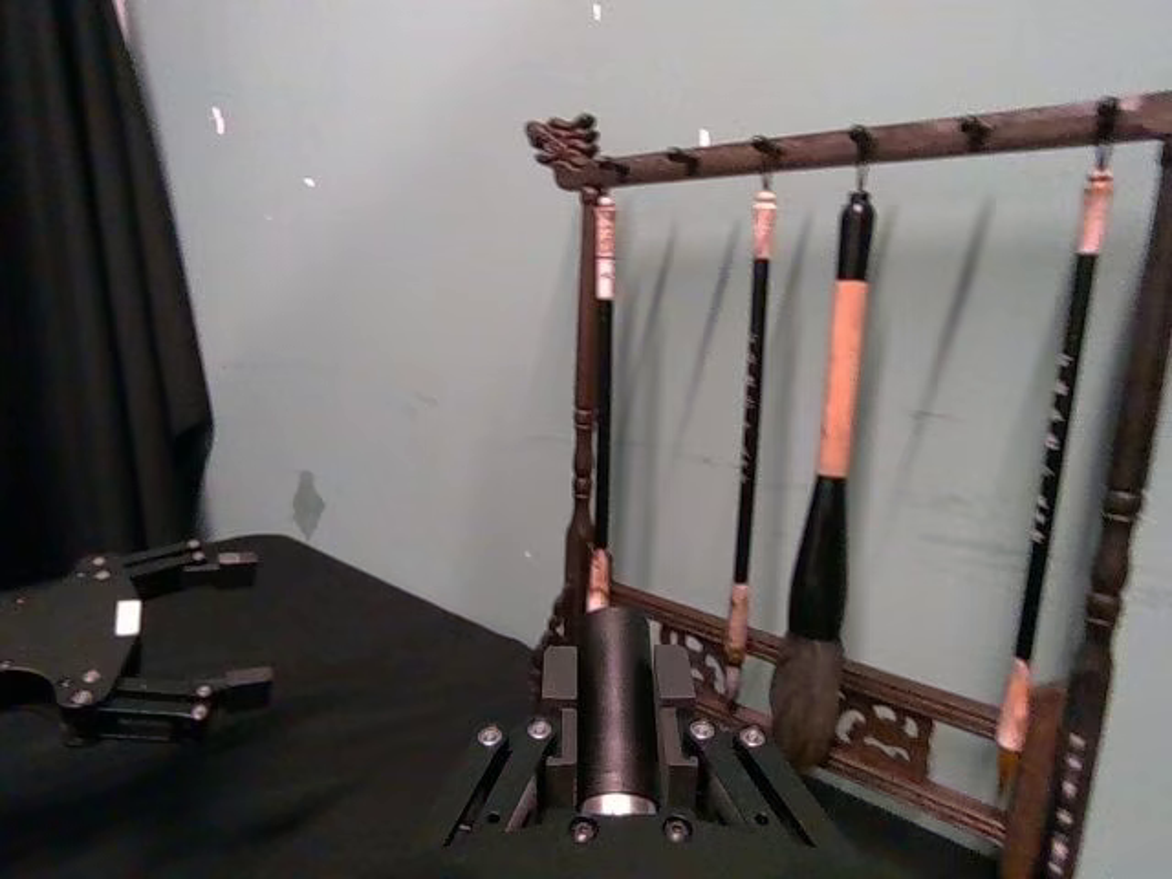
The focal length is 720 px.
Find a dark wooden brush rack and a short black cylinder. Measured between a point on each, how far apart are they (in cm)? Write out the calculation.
Dark wooden brush rack: pixel (1035, 832), depth ≈ 27.6 cm
Short black cylinder: pixel (616, 682), depth ≈ 14.7 cm
Offset in the image plane ≈ 19.7 cm
Depth offset = 27.6 - 14.7 = 12.9 cm
Total distance = √(offset in the image plane² + depth offset²) = √(19.7² + 12.9²) = 23.5 cm
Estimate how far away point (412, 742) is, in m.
0.44
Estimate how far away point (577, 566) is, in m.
0.41
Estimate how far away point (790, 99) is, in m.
0.36
